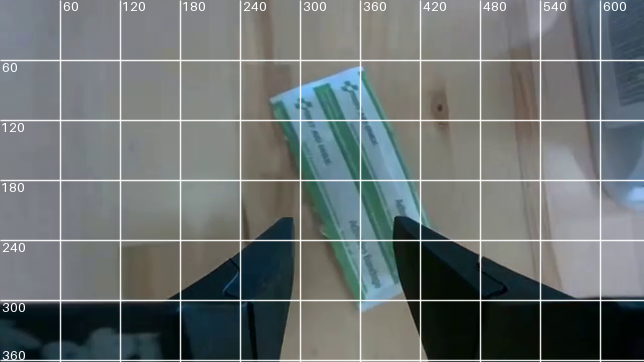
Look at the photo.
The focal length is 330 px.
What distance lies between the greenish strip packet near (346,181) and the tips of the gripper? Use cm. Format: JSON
{"estimate_cm": 2.6}

